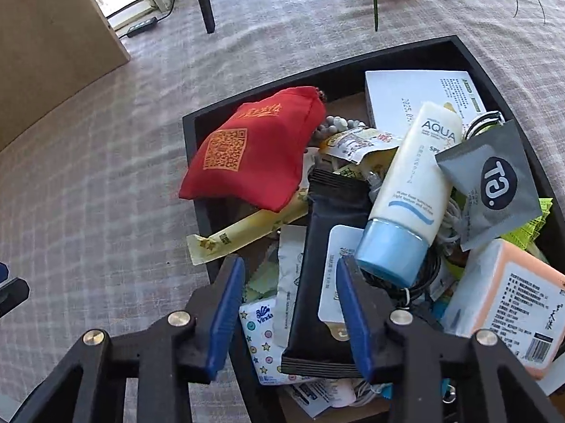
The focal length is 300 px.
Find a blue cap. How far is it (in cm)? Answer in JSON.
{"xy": [394, 251], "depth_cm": 16.5}
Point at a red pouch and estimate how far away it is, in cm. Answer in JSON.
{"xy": [255, 159], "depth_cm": 20.6}
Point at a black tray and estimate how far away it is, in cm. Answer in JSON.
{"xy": [312, 77], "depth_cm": 27.4}
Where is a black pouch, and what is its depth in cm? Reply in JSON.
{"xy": [326, 279], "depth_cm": 18.4}
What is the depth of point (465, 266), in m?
0.17
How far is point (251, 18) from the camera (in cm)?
38.7
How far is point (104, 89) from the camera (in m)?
0.40
